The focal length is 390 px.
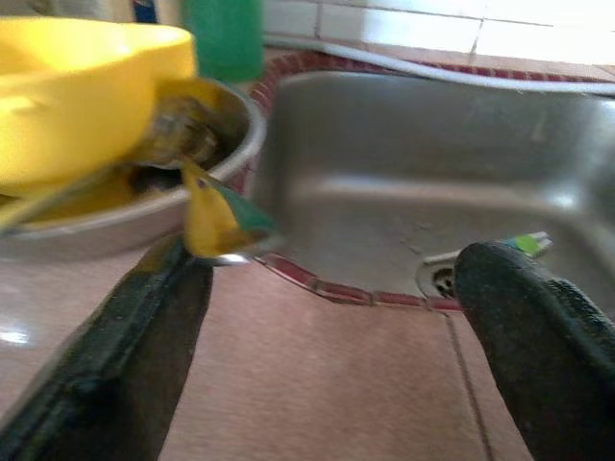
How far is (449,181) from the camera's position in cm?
45.9

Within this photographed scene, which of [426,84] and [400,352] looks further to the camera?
[426,84]

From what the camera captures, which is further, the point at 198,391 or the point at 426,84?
the point at 426,84

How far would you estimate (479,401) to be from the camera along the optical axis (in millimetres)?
111

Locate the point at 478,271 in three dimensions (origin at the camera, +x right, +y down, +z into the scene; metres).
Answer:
(0.040, 0.010, 0.091)

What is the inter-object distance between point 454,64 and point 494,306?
396 mm

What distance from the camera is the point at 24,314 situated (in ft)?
0.40

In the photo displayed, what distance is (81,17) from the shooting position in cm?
27.7

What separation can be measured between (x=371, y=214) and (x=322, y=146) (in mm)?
94

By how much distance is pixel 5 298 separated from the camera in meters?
0.12

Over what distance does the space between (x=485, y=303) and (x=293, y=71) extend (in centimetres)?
32.8

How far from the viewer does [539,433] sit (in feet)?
0.23

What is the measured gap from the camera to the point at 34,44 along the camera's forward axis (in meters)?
0.19

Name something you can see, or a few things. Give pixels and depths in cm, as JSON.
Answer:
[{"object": "yellow bowl", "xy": [86, 95], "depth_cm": 13.6}]

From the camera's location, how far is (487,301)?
3.37 inches

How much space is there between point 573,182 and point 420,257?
212 mm

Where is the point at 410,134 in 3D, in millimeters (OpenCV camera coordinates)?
(109, -104, 423)

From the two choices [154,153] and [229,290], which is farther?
[154,153]
